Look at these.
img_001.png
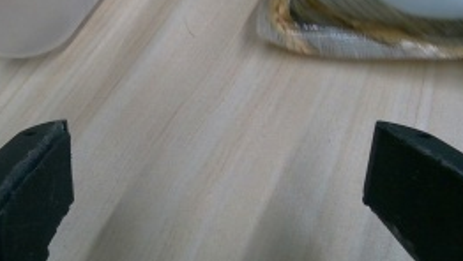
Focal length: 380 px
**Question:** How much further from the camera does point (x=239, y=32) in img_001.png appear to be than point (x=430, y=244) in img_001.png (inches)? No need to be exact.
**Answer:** 3 inches.

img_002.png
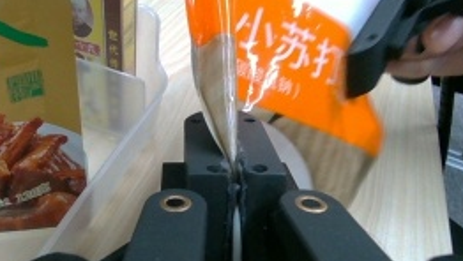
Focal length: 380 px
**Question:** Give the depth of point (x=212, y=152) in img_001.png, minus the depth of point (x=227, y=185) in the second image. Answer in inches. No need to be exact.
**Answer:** 2 inches.

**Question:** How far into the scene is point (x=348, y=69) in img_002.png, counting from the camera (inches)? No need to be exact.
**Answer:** 7 inches.

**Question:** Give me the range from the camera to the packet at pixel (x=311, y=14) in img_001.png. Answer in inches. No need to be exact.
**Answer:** 6 inches.

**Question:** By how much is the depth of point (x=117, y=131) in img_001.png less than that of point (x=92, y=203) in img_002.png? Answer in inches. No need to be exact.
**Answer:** 3 inches.

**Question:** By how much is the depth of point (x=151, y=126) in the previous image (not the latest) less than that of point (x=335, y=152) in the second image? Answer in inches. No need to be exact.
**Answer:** 8 inches.

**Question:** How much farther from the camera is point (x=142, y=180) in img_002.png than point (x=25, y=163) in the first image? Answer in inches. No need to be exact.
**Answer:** 8 inches.

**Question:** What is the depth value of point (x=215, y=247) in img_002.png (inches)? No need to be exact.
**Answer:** 3 inches.

